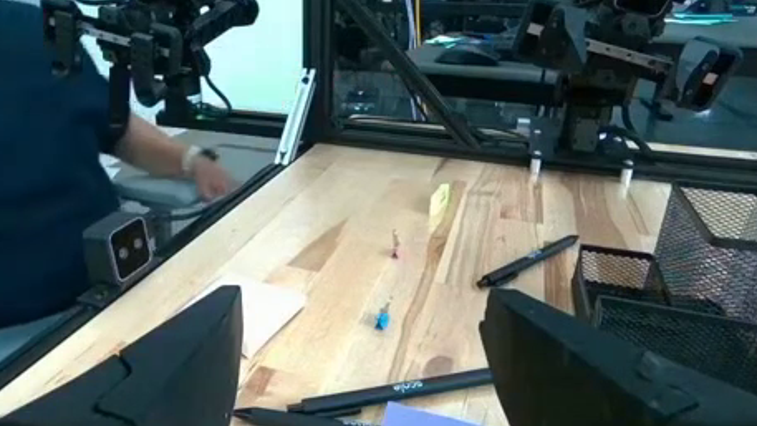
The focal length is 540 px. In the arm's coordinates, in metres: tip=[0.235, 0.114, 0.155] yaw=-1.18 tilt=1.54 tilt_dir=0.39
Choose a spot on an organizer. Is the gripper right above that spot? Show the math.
Organizer: at (736, 254)
Spot straight below the gripper: below the image
Offset right in the image ≈ 0.241 m
Offset up in the image ≈ 0.195 m
Image right, in the arm's axes = (cos(yaw), sin(yaw)) = (cos(-1.18), sin(-1.18)) = (0.381, -0.925)
Image up, in the arm's axes = (-sin(yaw), cos(yaw)) = (0.925, 0.381)
Move = offset right × image right + offset up × image up = 0.241 × (0.381, -0.925) + 0.195 × (0.925, 0.381) = (0.272, -0.149) m
Goal = tip + move = (0.235, 0.114) + (0.272, -0.149) = (0.507, -0.035) m
Distance to move = √(0.272² + (-0.149)²) = 0.310 m
Lined up (within 0.02 m)? 0.310 ≥ 0.02, so no
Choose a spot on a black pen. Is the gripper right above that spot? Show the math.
Black pen: at (504, 274)
Spot straight below the gripper: below the image
Offset right in the image ≈ 0.146 m
Offset up in the image ≈ 0.304 m
Image right, in the arm's axes = (cos(yaw), sin(yaw)) = (cos(-1.18), sin(-1.18)) = (0.381, -0.925)
Image up, in the arm's axes = (-sin(yaw), cos(yaw)) = (0.925, 0.381)
Move = offset right × image right + offset up × image up = 0.146 × (0.381, -0.925) + 0.304 × (0.925, 0.381) = (0.337, -0.019) m
Goal = tip + move = (0.235, 0.114) + (0.337, -0.019) = (0.572, 0.095) m
Distance to move = √(0.337² + (-0.019)²) = 0.338 m
Lined up (within 0.02 m)? 0.338 ≥ 0.02, so no
